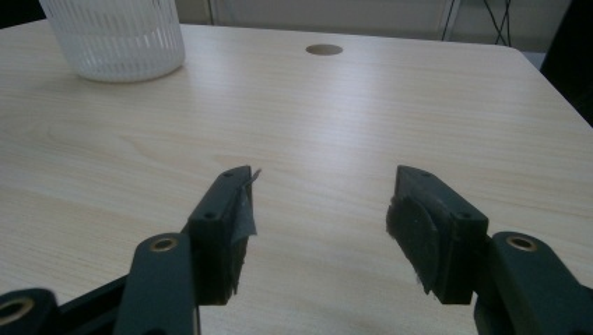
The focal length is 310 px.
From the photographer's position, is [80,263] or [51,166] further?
[51,166]

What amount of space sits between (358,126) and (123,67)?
24.3 cm

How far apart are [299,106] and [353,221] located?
0.138m

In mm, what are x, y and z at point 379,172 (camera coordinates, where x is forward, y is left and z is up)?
(204, -56, -3)

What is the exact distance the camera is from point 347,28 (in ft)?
5.055

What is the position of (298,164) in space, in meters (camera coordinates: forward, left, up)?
(0.212, -0.002, 0.002)

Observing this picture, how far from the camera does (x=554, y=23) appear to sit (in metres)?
1.276

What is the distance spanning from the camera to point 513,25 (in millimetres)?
1320

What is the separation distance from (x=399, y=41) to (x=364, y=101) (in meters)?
0.202

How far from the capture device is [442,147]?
0.226 metres

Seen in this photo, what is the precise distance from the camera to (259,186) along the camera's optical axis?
0.194 meters

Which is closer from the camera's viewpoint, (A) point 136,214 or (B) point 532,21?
(A) point 136,214

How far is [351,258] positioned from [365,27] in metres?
1.585

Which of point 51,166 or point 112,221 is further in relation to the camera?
point 51,166

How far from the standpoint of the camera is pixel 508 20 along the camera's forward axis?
1314 millimetres

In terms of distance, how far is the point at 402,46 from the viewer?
1.332ft

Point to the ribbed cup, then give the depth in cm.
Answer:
(115,36), 28.9 cm

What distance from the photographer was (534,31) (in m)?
1.313
